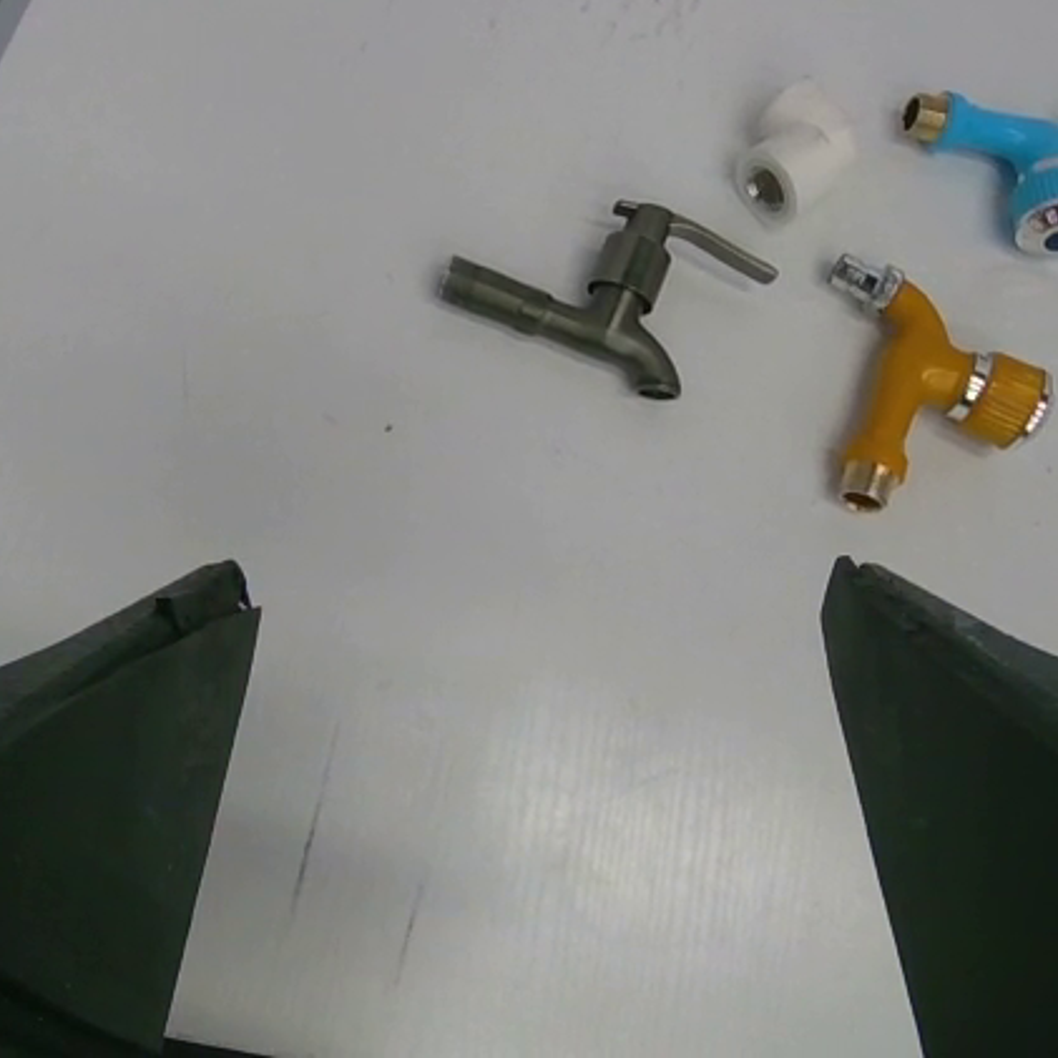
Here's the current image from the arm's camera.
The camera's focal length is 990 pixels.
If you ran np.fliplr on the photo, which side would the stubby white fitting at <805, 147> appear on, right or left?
Left
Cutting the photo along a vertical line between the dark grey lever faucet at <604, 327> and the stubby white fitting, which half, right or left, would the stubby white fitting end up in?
Right
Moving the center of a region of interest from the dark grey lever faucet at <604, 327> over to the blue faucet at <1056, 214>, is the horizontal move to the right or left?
Right
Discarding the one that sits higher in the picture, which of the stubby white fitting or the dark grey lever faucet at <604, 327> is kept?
The dark grey lever faucet
